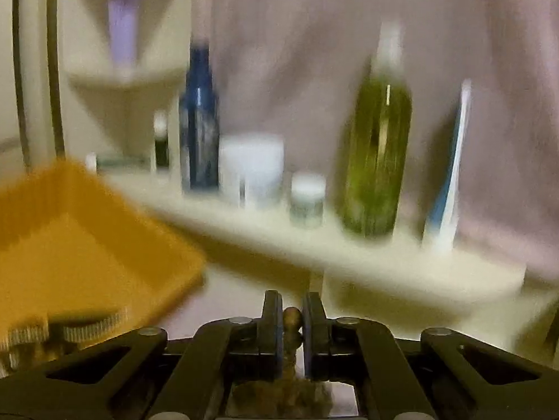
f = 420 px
**Question:** When the blue bottle at (200, 128) is spotted after the green bottle at (380, 126) during a straight side-to-side glance across the photo, toward which side, right or left, is the glance moving?
**Answer:** Left

**Question:** Which side of the blue bottle at (200, 128), right or left from the camera's view, is nearer to the green bottle at (380, 126) for a hand to reach in?
**Answer:** Right

